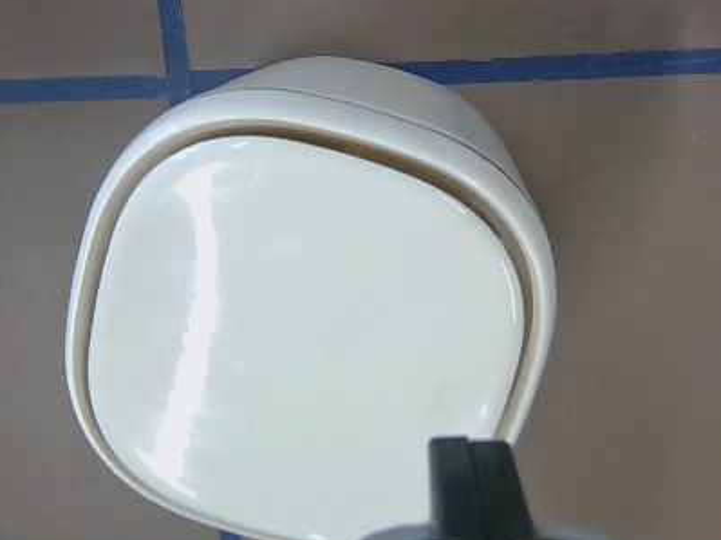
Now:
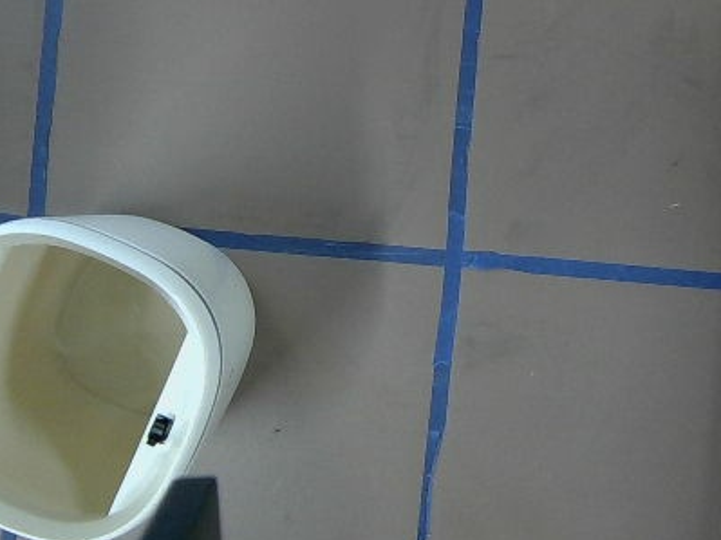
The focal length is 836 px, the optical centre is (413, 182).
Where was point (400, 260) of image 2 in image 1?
[702, 70]
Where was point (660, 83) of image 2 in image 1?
out of view
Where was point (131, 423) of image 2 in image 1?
hidden
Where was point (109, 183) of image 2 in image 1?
[271, 12]
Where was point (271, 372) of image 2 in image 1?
hidden
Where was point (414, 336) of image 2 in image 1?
out of view
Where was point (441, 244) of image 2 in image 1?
out of view
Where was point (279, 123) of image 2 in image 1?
out of view
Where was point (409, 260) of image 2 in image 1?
[716, 69]
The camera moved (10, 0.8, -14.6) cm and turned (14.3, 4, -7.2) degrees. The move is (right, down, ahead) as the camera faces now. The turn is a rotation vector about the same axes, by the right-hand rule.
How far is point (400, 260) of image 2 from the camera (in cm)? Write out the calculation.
Match in image 1: (702, 70)
Lens distortion: small
With the camera's turn undone = (702, 70) rotated by (-14.3, -4, 7.2) degrees = (637, 312)
Shift in x = 637 − 400 = 237 px
Pixels from centre = 637 − 413 = 224 px
Depth = (focal length × move right − pixels from centre × move ahead) ÷ shift = (836 × 10 − 224 × (-14.6)) ÷ 237 = (8360 − (-3270.4)) ÷ 237 = 11630.4 ÷ 237 = 49.1 cm
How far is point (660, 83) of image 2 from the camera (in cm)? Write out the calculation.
Match in image 1: out of view, so can't triangulate
Estimated depth ≈ 48.5 cm
